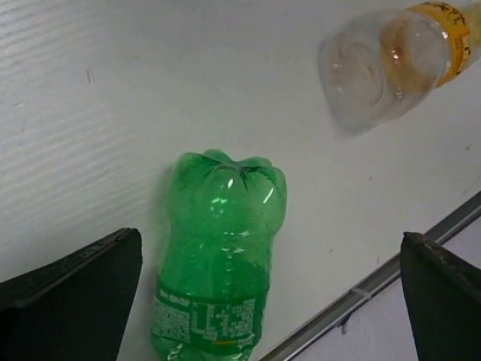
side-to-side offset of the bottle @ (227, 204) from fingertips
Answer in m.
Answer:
left: 0.023
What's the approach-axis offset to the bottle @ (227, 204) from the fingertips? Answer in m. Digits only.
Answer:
0.052
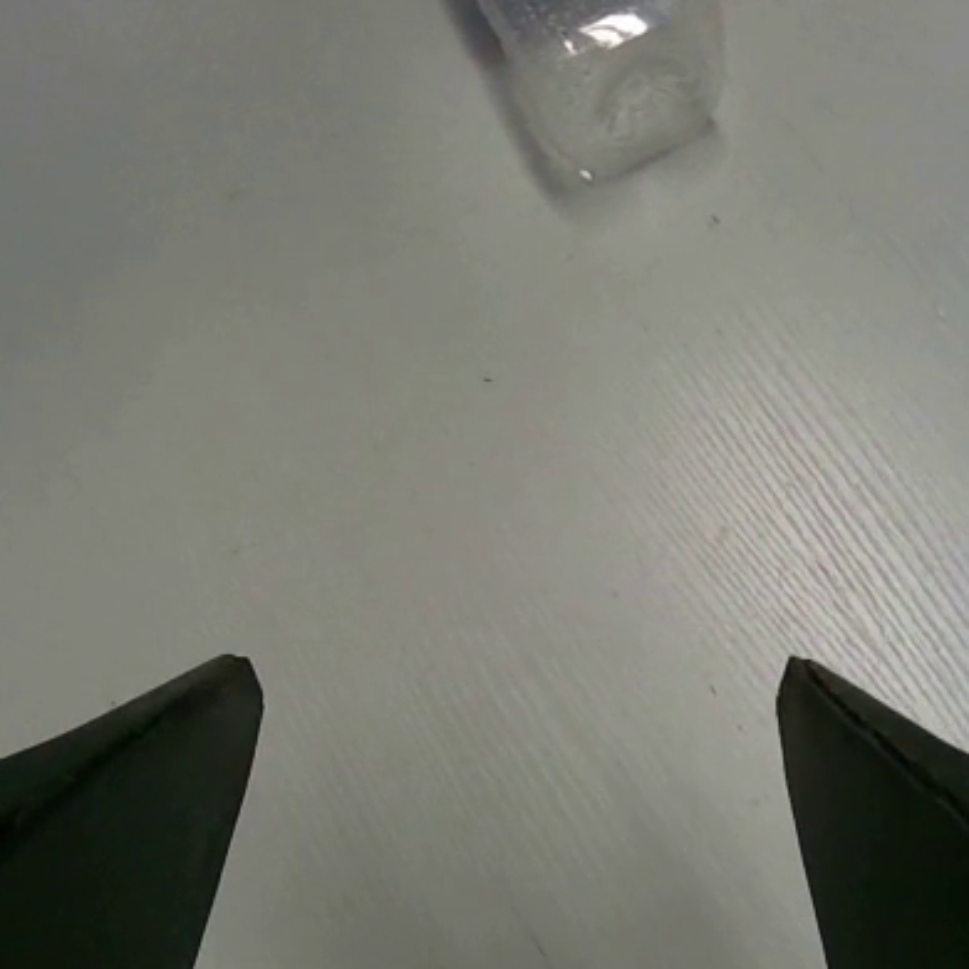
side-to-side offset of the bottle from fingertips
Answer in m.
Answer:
right: 0.021
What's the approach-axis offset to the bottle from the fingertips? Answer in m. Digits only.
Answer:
0.244
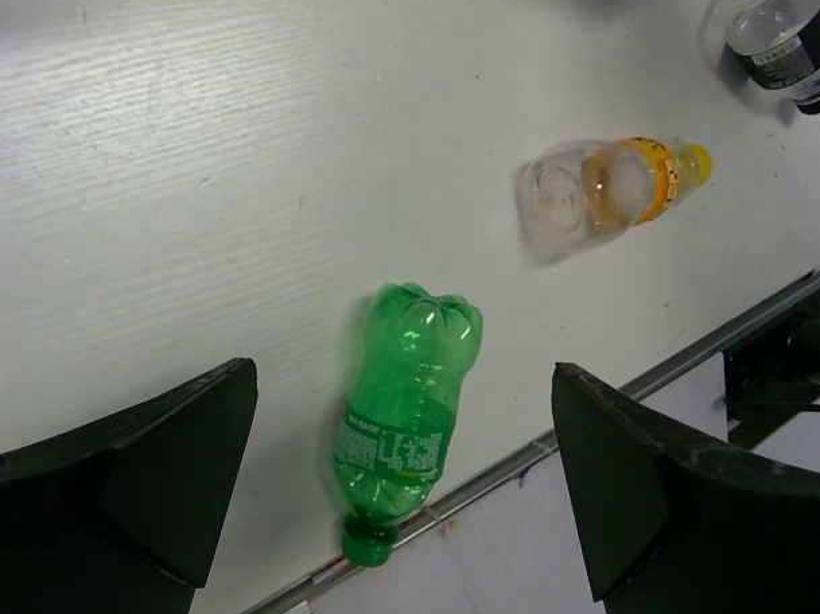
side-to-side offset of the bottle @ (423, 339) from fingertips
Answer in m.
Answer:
right: 0.006
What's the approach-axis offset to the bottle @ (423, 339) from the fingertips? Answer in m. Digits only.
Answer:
0.072
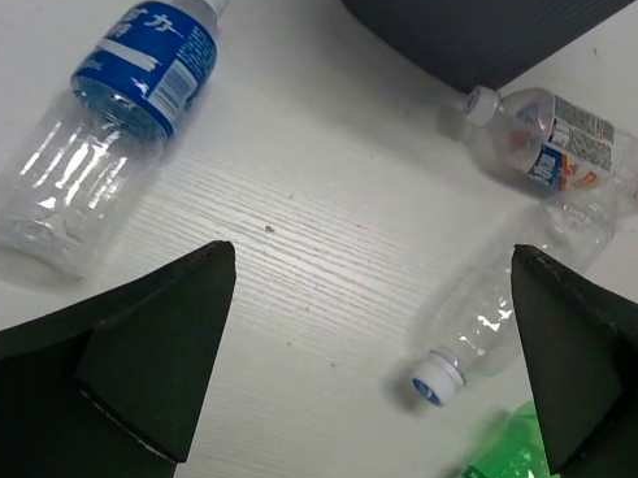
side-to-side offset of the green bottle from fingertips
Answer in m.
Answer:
right: 0.084
